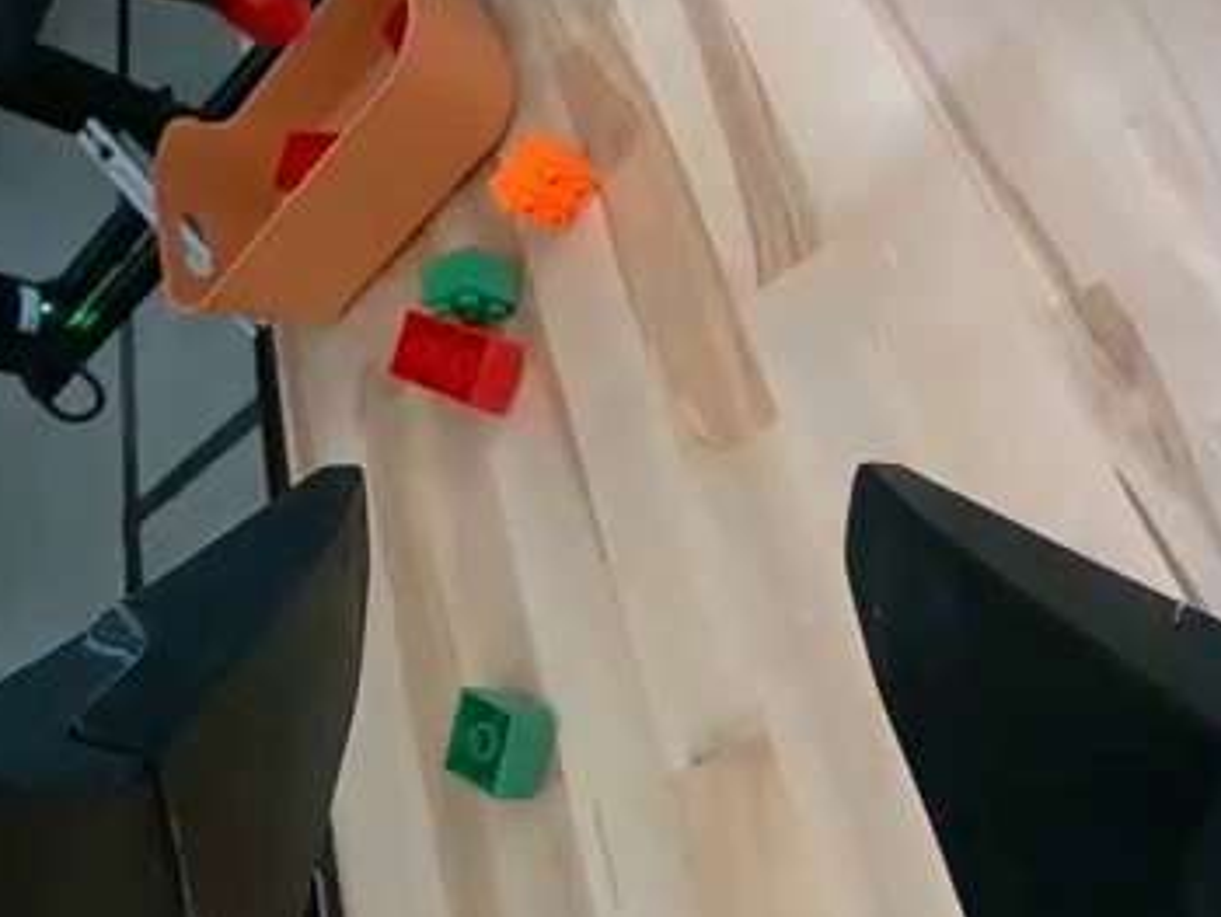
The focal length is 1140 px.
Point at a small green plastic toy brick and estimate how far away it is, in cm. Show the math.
Position in the image: (507, 723)
Edge pixels: (486, 794), (512, 697)
Size in pixels = sqrt((512 - 486)**2 + (794 - 697)**2) = 100 px
Physical size ~ 3.7 cm
Depth = focal length * physical size / size in pixels = 1140 * 3.7 / 100 = 42.2 cm
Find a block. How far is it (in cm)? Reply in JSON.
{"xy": [458, 360], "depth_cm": 48.5}
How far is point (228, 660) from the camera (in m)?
0.067
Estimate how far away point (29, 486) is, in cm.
301.6
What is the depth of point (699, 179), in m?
0.445
